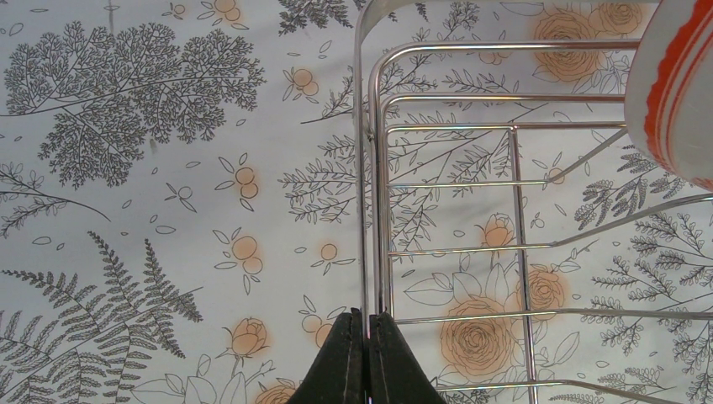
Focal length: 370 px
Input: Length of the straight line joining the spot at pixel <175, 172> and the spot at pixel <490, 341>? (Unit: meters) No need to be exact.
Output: about 0.19m
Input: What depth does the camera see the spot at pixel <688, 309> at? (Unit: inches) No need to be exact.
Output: about 8in
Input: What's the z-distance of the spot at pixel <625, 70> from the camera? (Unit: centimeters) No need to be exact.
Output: about 21cm
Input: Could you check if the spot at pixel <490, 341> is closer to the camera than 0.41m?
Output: yes
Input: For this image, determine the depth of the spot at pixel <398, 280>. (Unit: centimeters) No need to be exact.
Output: about 19cm
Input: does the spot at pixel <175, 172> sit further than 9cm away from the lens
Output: yes
